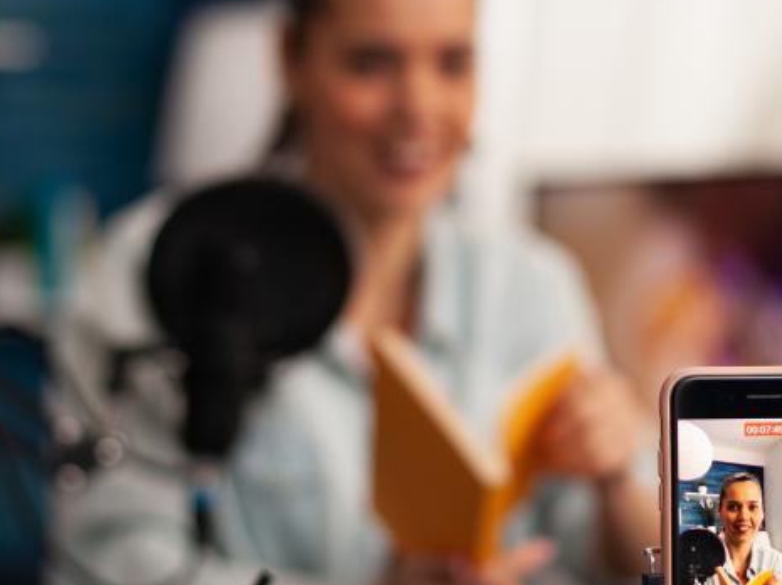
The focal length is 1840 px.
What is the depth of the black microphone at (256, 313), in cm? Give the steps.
Edge pixels: (224, 179), (222, 458)
Actual size parallel to the image plane ~ 17.9 cm
Size in pixels = sqrt((224 - 222)**2 + (458 - 179)**2) = 279 px
Distance from the camera = focal length * actual size / size in pixels = 1840 * 17.9 / 279 = 118.1 cm
